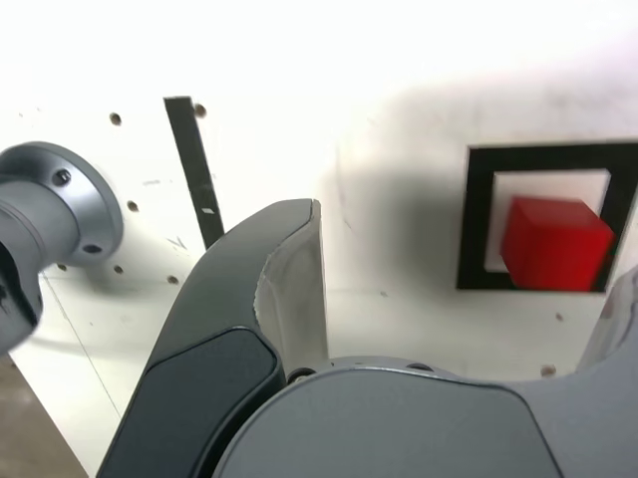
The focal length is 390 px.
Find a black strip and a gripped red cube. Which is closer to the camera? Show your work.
Black strip: at (180, 110), depth: about 25.4 cm
Gripped red cube: at (556, 241), depth: about 20.8 cm
Depths: 20.8 < 25.4
Answer: gripped red cube
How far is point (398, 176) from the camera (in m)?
0.249
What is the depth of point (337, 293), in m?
0.305
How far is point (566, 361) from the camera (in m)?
0.296
